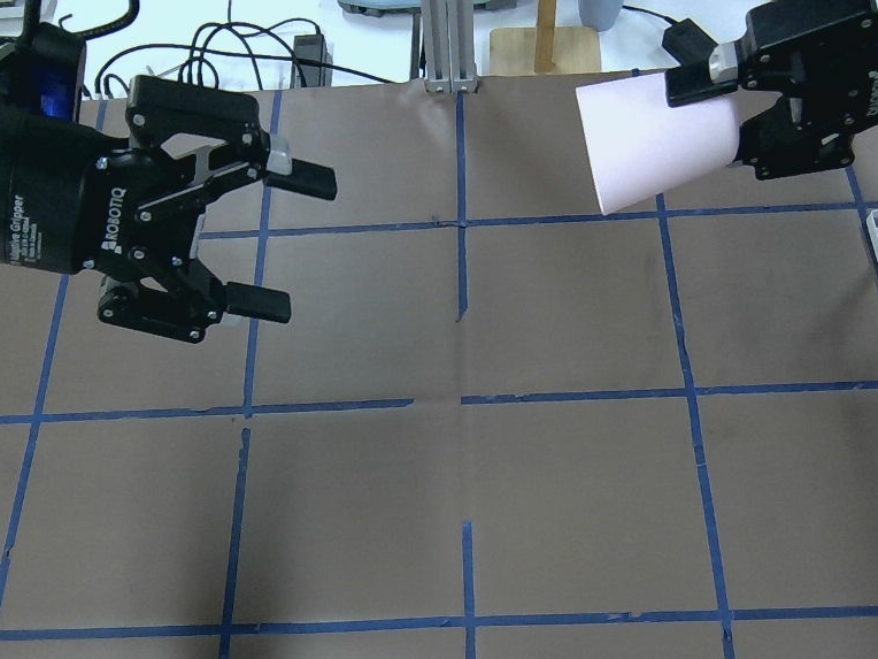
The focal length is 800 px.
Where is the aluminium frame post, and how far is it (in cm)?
(448, 25), 97.2 cm
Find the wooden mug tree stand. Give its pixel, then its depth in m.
(543, 47), 1.141 m
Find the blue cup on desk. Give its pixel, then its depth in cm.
(597, 15), 117.9 cm
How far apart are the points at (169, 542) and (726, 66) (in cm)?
67.6
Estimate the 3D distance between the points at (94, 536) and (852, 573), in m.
0.766
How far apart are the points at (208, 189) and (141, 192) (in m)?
0.034
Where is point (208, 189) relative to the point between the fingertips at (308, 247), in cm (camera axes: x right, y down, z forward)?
-3.8, -1.6, -5.9
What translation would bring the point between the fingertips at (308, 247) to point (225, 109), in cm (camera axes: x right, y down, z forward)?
-2.9, -5.3, -6.4
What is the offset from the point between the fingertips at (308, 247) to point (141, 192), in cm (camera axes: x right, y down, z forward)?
-7.2, -1.5, -5.6
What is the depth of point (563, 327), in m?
0.914
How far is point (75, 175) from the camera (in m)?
0.370
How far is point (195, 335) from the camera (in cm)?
46.8
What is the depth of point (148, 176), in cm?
38.8
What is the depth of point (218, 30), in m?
1.232
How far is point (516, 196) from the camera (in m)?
0.992
